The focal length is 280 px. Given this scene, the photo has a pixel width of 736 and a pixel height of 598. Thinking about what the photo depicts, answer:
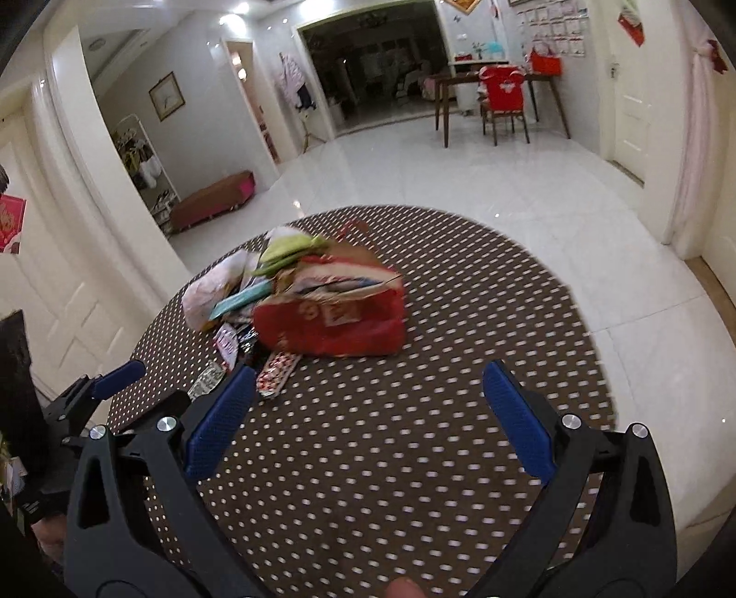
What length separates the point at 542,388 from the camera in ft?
0.503

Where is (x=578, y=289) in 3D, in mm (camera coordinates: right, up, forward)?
(913, -19, 995)

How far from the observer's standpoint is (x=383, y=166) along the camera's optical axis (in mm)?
2551

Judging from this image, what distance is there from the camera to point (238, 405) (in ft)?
0.300

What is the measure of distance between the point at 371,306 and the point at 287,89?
14.489ft

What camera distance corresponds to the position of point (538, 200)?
152.9 centimetres

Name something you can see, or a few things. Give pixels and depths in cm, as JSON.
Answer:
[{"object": "red-patterned wrapper", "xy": [276, 377], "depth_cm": 21.6}, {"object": "red bag", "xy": [331, 322], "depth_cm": 21.9}]

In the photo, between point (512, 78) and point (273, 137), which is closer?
point (512, 78)

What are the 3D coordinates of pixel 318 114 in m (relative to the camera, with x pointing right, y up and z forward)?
(-0.776, 2.624, 3.780)

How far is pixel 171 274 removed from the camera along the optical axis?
5.135ft

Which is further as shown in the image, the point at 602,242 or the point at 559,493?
the point at 602,242

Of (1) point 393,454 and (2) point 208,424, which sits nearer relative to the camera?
(2) point 208,424

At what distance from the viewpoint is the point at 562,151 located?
2013mm

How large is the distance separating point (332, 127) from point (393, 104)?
1398 mm

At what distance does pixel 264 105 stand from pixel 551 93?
374.9 cm

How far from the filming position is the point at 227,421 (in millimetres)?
81

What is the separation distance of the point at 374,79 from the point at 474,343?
5.468m

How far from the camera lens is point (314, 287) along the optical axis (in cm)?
22.2
